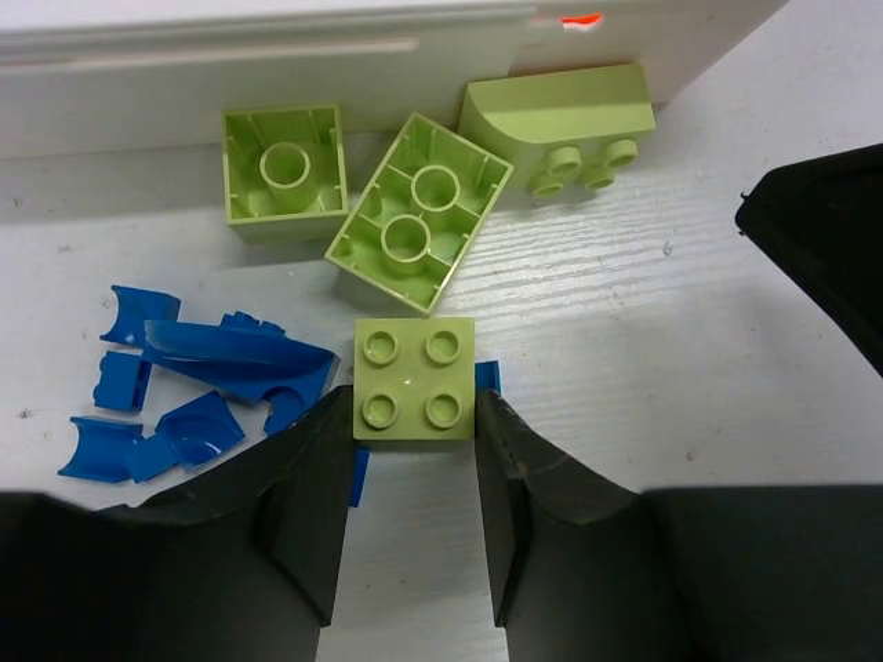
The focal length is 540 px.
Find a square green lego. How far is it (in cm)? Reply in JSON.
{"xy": [415, 364], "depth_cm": 14.1}
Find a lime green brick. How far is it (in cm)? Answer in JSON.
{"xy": [569, 127], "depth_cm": 14.0}
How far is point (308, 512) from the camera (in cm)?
8.9
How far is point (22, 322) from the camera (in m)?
0.154
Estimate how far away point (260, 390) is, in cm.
14.4
